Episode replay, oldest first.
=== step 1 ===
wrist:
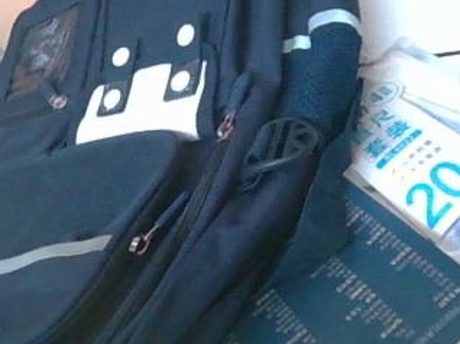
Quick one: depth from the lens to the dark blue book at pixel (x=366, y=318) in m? approximately 0.243 meters
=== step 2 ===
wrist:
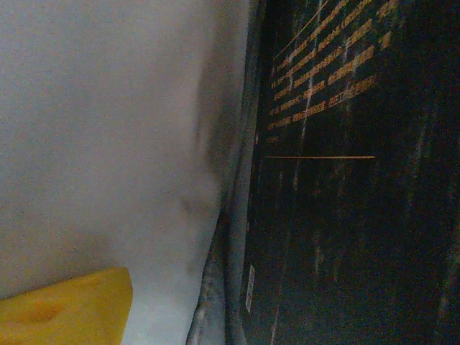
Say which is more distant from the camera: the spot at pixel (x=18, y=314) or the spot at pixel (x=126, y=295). the spot at pixel (x=126, y=295)
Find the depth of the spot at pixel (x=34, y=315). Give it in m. approximately 0.069 meters
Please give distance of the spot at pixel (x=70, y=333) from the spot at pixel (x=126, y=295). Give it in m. approximately 0.029 meters
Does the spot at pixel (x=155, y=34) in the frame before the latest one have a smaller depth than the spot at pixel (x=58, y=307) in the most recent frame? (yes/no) no
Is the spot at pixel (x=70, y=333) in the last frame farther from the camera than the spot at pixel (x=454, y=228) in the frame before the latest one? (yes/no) no
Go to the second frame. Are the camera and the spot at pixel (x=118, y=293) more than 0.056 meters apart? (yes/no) yes
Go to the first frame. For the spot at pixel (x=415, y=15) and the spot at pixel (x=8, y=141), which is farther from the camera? the spot at pixel (x=8, y=141)
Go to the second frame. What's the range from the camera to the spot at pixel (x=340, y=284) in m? approximately 0.071 meters
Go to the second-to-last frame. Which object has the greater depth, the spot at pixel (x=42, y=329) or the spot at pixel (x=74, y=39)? the spot at pixel (x=74, y=39)
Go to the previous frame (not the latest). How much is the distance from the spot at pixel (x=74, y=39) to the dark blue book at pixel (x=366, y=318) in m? approximately 0.328 meters
